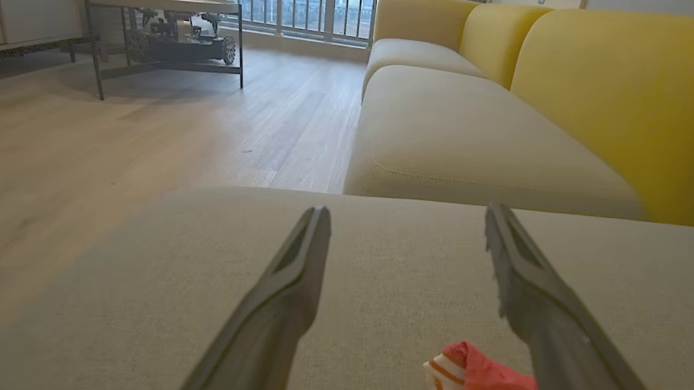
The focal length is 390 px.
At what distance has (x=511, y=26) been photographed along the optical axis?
1.646 metres

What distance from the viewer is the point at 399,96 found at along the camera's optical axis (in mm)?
1081

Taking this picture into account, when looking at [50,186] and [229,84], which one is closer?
[50,186]

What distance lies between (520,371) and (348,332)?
0.125 metres

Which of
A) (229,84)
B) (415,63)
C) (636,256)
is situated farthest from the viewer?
(229,84)

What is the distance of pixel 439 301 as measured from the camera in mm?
322

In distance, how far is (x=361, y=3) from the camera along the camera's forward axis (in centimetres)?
368.4

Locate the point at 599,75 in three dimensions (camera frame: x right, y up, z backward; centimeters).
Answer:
(65.9, 31.5, -93.5)

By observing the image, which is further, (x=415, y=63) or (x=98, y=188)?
(x=415, y=63)

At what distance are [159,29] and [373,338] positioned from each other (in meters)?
3.011

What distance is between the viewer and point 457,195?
0.662 m

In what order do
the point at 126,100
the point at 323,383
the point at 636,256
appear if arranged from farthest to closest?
the point at 126,100, the point at 636,256, the point at 323,383

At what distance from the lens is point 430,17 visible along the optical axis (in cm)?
266.3

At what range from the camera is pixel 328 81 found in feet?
9.104

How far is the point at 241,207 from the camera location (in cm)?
46.7

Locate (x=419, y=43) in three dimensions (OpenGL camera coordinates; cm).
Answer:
(46.0, 96.5, -242.3)

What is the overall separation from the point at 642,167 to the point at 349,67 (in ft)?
9.335

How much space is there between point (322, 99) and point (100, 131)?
1.137m

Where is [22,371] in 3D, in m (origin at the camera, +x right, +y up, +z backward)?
(-0.203, -0.111, -0.272)

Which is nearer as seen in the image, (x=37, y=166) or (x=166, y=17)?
(x=37, y=166)

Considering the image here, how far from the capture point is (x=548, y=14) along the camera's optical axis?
1406 mm

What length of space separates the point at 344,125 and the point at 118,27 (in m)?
1.853

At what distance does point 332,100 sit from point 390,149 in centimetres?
168.7
